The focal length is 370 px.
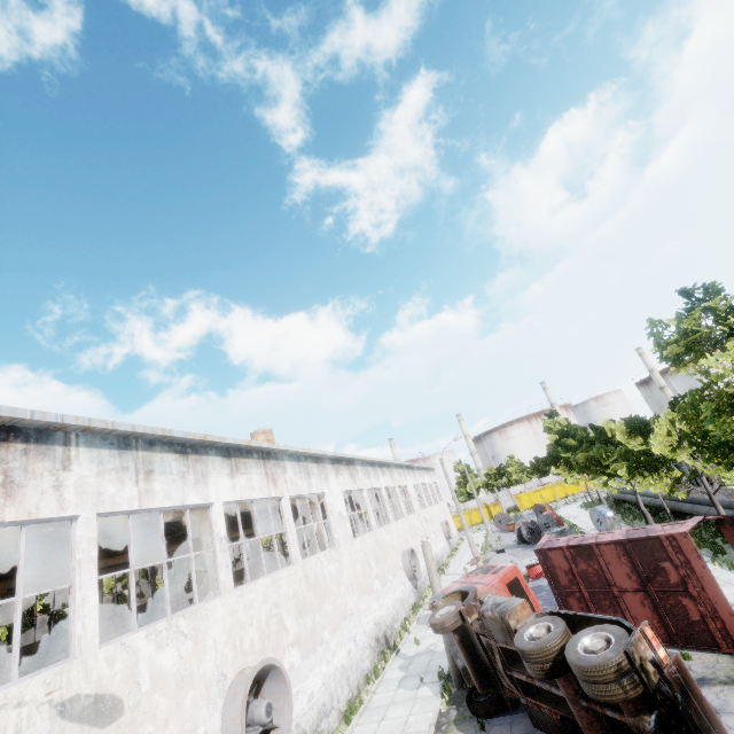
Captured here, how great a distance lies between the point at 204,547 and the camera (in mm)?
14242

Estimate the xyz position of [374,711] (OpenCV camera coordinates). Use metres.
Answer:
(0.27, 12.33, 13.12)

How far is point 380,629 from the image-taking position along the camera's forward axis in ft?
61.0

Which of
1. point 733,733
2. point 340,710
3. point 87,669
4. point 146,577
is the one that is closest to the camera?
point 87,669

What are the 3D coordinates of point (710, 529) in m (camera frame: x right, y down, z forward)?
(18.92, 8.94, 20.22)

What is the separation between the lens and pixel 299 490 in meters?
16.7

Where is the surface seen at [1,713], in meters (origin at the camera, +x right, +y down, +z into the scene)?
(-5.77, 5.48, 5.80)

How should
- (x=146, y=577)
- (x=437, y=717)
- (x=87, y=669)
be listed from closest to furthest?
(x=87, y=669) → (x=437, y=717) → (x=146, y=577)

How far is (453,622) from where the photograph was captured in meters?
11.5

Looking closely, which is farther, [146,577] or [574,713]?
[146,577]

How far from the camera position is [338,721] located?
1299cm

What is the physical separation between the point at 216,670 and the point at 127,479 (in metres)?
5.41

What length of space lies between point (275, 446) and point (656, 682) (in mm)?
12882

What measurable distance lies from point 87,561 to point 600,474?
3028cm

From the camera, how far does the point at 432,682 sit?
45.1 ft

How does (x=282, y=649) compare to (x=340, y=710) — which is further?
(x=340, y=710)

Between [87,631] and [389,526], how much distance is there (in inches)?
816

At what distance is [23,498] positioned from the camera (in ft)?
23.5

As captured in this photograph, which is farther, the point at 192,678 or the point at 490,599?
the point at 490,599

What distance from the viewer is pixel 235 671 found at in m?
9.97

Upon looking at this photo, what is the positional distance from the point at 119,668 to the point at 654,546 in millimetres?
14558

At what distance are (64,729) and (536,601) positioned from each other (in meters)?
12.9

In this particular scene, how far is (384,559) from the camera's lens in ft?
74.6
